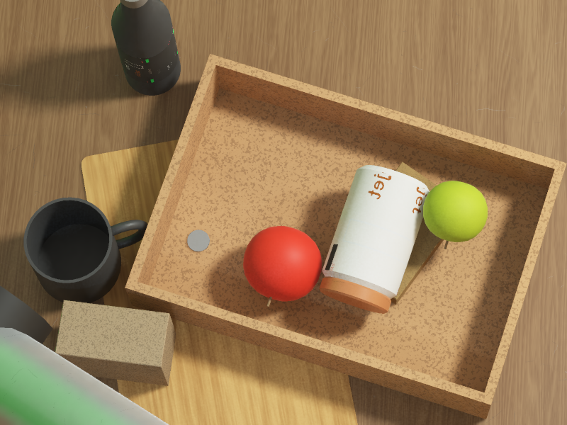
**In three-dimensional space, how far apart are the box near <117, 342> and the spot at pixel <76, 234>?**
About 0.6 ft, straight-line.

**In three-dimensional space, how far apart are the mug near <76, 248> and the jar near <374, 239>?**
About 1.1 ft, straight-line.

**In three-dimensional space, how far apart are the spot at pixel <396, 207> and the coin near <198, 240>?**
About 0.7 ft, straight-line.

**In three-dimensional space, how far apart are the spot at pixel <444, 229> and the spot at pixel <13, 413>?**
About 1.8 ft, straight-line.

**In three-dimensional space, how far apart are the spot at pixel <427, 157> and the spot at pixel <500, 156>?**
About 0.3 ft, straight-line.

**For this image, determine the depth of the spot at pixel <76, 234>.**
7.5 ft from the camera.

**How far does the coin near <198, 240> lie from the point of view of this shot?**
7.5 ft.

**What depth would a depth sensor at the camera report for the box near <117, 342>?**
It's roughly 7.1 ft from the lens.

